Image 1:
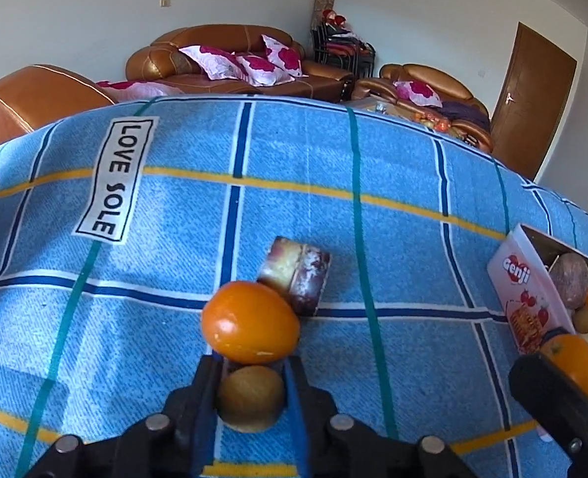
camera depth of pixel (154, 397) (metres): 0.100
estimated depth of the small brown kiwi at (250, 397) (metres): 0.091
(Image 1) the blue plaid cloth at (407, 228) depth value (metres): 0.204
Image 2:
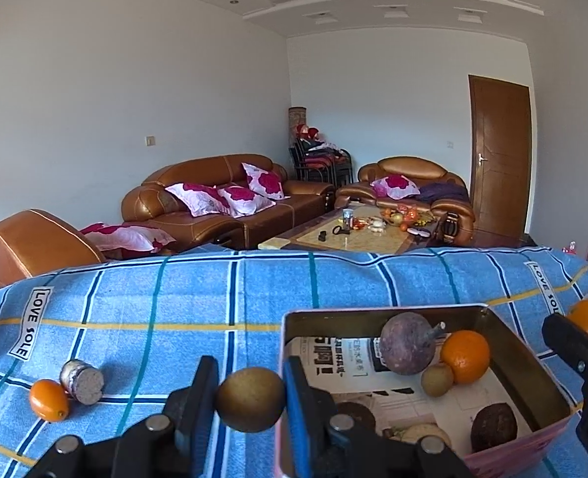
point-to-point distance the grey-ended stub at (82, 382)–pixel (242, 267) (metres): 0.187
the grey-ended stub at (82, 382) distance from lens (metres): 0.172
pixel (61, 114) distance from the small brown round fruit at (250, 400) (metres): 2.493
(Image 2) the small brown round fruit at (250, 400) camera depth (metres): 0.090
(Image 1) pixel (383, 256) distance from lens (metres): 0.187
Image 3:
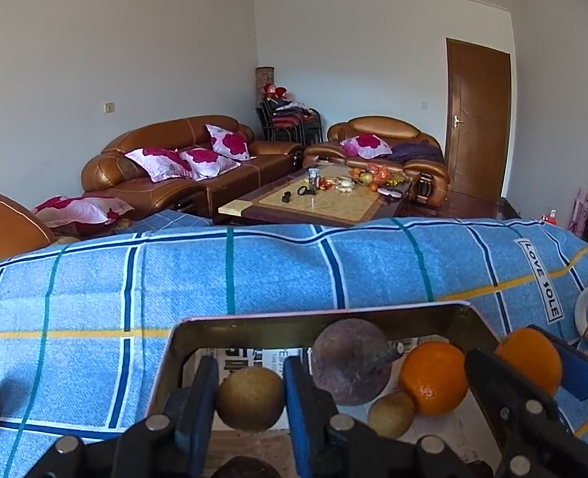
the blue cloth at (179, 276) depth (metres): 0.212
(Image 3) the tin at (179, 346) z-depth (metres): 0.160
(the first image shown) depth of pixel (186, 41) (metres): 1.837
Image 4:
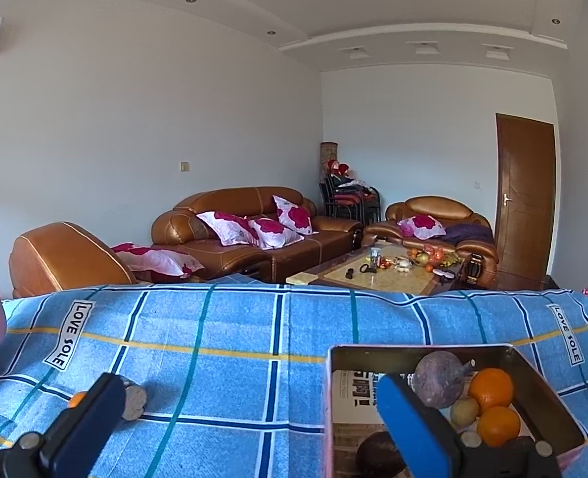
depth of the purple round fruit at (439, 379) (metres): 0.206
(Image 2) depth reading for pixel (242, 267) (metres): 0.302
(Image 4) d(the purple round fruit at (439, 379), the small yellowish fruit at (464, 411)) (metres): 0.037
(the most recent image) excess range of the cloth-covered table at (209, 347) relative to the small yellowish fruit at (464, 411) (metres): 0.087
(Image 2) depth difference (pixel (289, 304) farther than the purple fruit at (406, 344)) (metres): 0.073
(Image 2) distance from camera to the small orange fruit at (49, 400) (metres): 0.148
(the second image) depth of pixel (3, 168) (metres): 1.289
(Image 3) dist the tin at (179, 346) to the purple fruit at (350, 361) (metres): 0.098
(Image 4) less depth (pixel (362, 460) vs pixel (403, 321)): pixel (362, 460)
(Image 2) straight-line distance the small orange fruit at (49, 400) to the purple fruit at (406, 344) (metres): 0.280
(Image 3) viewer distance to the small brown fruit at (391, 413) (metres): 0.136
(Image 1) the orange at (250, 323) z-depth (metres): 0.107
